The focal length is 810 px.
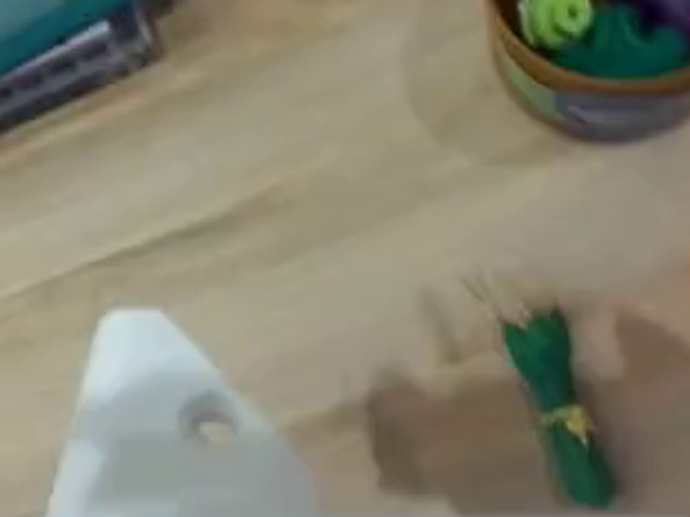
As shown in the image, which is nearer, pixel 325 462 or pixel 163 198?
pixel 325 462

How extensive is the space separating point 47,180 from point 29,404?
0.526 feet

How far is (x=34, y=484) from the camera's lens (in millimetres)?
497

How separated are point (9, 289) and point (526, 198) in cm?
35.0

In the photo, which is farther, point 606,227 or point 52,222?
point 52,222

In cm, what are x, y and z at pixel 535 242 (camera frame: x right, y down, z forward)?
(11.3, -0.9, 48.3)

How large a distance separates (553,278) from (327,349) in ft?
0.456

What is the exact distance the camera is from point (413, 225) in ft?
1.647

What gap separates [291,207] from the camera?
1.718ft

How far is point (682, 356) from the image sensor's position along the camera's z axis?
0.446 m

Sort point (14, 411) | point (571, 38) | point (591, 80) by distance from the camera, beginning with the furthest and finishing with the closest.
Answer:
point (14, 411), point (571, 38), point (591, 80)

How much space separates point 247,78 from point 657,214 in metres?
0.283

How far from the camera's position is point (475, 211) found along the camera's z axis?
1.629ft

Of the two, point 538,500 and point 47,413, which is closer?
point 538,500

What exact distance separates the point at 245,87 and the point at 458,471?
11.52 inches

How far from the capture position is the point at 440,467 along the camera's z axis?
1.484 feet

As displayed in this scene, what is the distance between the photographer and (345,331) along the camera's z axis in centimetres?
48.8

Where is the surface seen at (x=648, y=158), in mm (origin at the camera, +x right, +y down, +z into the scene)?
(180, -59, 485)

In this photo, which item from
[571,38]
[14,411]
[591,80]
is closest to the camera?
[591,80]

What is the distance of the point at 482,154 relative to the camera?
0.507 meters

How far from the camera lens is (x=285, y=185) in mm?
530

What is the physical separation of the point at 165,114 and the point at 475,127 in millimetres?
218

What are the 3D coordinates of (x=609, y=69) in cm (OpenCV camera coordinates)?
(14.9, -10.7, 46.2)
